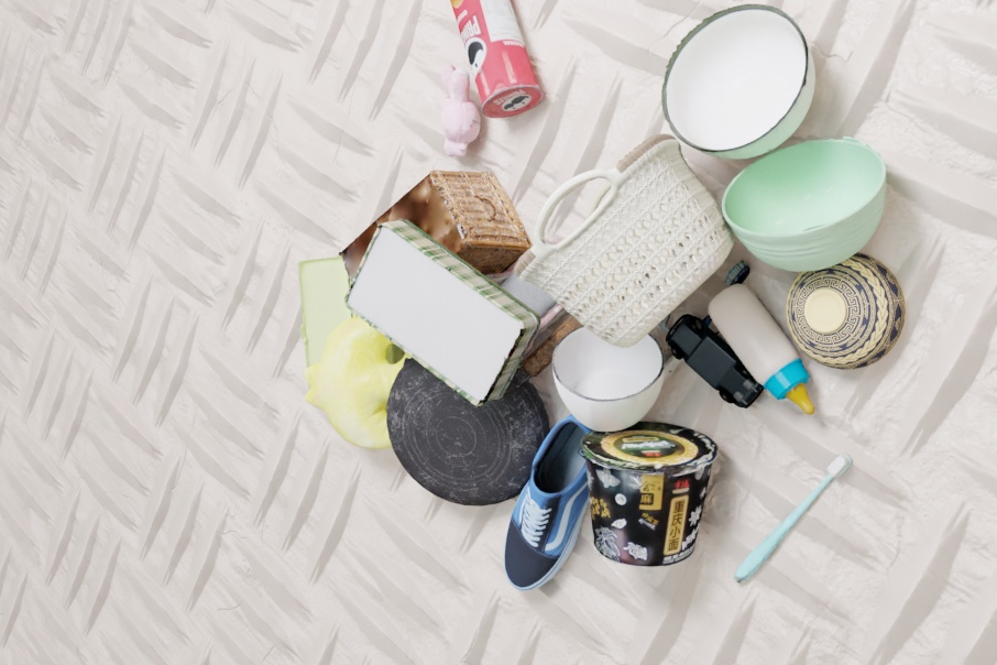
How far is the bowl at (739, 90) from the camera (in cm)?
98.0
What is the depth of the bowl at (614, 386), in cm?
103.6
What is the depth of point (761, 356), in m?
0.959
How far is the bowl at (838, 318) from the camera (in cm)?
94.2
